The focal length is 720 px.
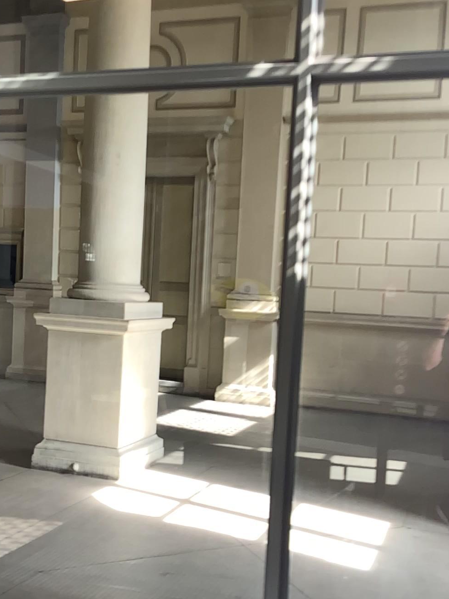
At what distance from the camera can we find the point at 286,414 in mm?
2319

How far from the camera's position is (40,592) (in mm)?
3648

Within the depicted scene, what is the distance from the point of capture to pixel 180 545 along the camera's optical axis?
4443 millimetres

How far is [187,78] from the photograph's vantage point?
262 centimetres

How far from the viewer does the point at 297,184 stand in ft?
7.56

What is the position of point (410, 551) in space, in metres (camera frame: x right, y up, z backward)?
(1.17, -1.59, -4.48)

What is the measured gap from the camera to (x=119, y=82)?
2572 mm

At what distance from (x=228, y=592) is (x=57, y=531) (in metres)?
1.35

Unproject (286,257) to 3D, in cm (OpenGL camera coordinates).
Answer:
(20, 14, -232)

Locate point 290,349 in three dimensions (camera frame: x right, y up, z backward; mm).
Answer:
(214, -162, -2331)

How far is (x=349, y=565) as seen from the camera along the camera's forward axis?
4.23 m

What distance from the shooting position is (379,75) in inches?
89.0

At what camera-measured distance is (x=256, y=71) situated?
2.46 meters
